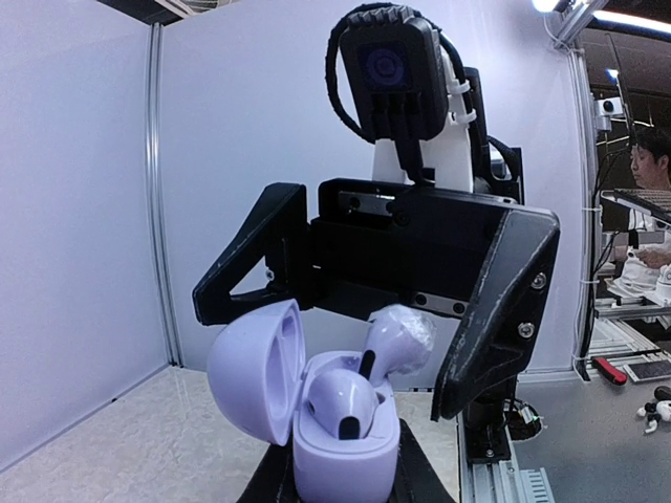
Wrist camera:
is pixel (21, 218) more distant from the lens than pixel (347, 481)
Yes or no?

Yes

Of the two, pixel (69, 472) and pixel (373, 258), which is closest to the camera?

Pixel (373, 258)

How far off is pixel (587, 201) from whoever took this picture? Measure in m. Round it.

0.64 meters

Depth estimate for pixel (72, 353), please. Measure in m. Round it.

0.62 meters

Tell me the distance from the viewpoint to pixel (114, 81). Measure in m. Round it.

0.72 meters

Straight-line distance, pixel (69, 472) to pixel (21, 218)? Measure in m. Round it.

0.46 meters

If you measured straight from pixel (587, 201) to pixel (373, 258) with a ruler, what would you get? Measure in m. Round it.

0.69 meters

